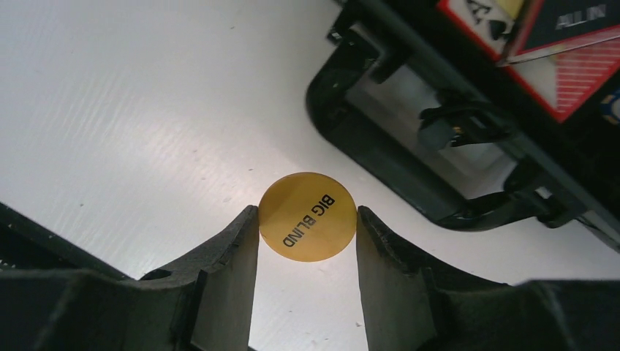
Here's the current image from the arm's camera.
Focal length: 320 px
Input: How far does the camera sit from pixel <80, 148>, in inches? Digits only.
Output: 7.8
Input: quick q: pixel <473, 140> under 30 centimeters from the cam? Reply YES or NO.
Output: YES
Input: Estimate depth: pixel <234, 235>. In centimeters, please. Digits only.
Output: 10.2
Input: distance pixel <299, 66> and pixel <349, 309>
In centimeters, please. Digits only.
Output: 17.5
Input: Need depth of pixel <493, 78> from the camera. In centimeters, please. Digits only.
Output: 14.2
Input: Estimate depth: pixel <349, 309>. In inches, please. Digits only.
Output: 9.2
